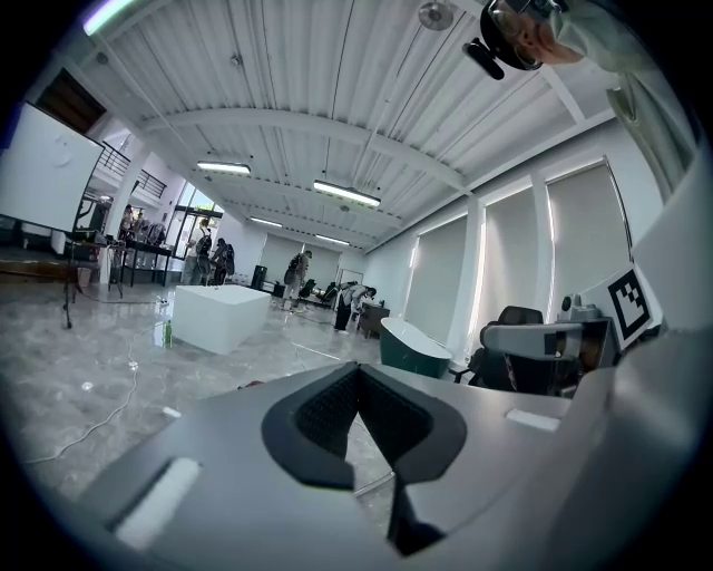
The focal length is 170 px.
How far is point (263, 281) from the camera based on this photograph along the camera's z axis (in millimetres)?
4768

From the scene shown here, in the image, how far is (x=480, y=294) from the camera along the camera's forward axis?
186.4 centimetres

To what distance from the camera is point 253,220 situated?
4686mm

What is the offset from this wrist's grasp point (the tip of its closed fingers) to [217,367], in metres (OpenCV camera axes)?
(-1.266, 0.735, 1.065)

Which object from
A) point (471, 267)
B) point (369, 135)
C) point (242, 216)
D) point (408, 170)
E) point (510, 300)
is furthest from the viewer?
point (242, 216)

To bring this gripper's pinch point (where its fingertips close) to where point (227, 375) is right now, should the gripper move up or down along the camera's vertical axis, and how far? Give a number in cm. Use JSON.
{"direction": "down", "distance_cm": 76.6}

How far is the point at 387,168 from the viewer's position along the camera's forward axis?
2317 millimetres

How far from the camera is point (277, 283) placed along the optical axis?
4831 millimetres

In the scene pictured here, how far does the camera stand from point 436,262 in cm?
294.1

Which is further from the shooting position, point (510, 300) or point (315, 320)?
point (315, 320)

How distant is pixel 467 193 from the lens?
2.025m

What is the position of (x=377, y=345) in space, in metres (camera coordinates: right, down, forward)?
(0.457, 1.341, 3.369)

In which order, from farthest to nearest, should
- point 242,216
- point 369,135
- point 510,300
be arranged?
point 242,216, point 369,135, point 510,300

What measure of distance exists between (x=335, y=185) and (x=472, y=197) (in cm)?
218.8

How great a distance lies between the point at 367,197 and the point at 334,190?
575mm

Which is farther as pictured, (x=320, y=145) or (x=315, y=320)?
(x=315, y=320)

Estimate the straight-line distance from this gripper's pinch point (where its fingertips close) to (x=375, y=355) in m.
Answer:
2.927

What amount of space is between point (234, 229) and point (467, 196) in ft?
20.132

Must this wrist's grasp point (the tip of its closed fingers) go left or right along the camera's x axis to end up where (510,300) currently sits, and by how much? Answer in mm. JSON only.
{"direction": "right", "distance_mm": 1725}

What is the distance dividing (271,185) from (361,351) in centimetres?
399.1

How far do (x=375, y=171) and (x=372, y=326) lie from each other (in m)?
3.240

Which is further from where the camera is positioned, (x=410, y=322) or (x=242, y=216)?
(x=242, y=216)

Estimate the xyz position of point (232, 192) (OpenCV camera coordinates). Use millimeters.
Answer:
(-3456, -2506, 3749)

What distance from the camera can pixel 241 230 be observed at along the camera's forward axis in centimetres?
459.9

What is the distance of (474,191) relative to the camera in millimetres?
2020

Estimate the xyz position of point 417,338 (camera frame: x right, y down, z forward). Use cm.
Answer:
(88.6, 81.8, 224.7)

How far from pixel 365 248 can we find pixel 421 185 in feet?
9.825
